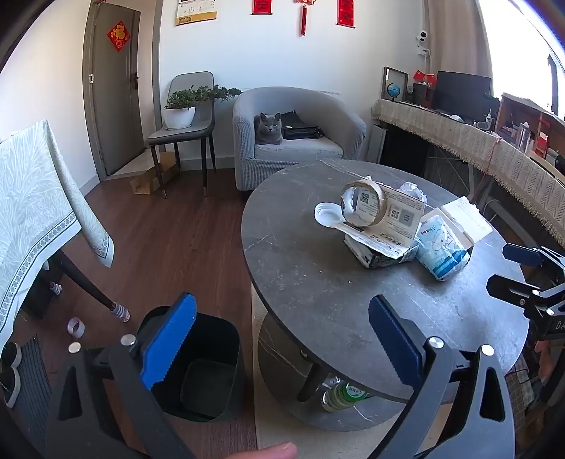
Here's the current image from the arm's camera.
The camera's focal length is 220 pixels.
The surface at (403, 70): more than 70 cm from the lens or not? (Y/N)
Y.
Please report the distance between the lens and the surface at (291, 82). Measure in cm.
132.5 cm.
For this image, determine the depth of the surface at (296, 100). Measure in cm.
132.3 cm.
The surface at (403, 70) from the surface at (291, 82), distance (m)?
0.988 m.
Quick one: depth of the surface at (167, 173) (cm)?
146.8 cm.
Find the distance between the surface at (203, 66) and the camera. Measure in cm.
117.1 cm.
